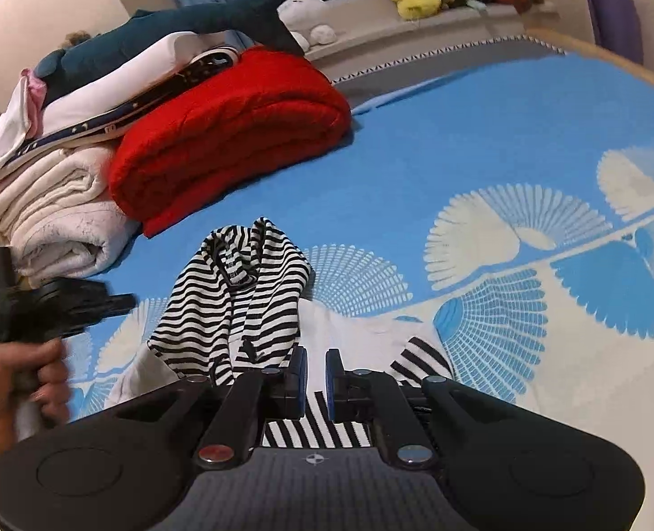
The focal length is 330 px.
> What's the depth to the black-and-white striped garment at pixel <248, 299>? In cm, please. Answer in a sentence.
From the lens, the black-and-white striped garment at pixel <248, 299> is about 48.4 centimetres away.
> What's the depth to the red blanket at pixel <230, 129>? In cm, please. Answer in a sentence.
From the lens, the red blanket at pixel <230, 129> is about 62.4 centimetres away.
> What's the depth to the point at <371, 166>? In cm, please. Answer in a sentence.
From the lens, the point at <371, 166> is about 61.2 centimetres away.
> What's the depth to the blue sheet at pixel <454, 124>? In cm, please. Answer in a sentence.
From the lens, the blue sheet at pixel <454, 124> is about 61.1 centimetres away.
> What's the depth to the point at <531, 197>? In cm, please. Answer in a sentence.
From the lens, the point at <531, 197> is about 40.9 centimetres away.
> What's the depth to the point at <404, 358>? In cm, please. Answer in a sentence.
From the lens, the point at <404, 358> is about 32.4 centimetres away.
